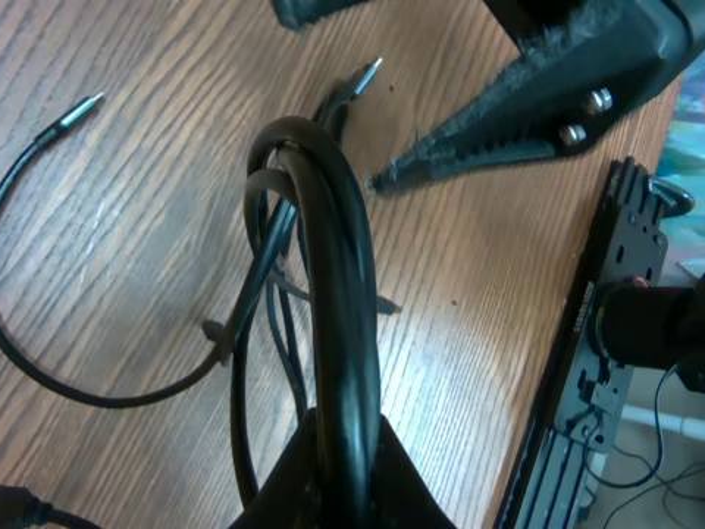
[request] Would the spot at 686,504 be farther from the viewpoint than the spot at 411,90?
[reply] yep
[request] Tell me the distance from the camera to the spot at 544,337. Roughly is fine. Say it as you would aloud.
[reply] sixteen inches
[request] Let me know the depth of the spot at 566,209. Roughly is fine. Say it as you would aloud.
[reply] sixteen inches
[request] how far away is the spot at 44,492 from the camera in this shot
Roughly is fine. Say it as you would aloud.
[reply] ten inches
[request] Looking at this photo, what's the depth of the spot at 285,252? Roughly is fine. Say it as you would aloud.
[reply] twelve inches
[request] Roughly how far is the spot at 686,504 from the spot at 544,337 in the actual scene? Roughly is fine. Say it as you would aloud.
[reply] seventy-eight inches
